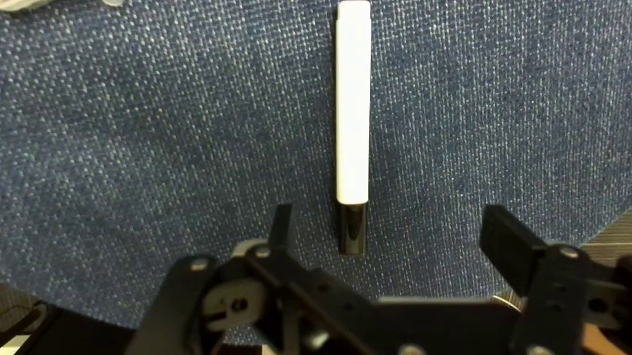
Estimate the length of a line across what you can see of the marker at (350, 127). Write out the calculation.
Real span ~ 1.9 cm
Edge pixels: (335, 127), (369, 127)
Span in the image = 369 - 335 = 34 px
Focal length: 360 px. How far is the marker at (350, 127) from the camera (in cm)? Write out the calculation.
Distance = focal length * real span / span in the image = 360 * 1.9 / 34 = 20.1 cm
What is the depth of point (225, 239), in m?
0.223
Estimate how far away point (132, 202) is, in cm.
20.9
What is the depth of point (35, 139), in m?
0.192
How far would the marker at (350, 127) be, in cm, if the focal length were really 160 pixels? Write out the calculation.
Distance = focal length * real span / span in the image = 160 * 1.9 / 34 = 8.9 cm
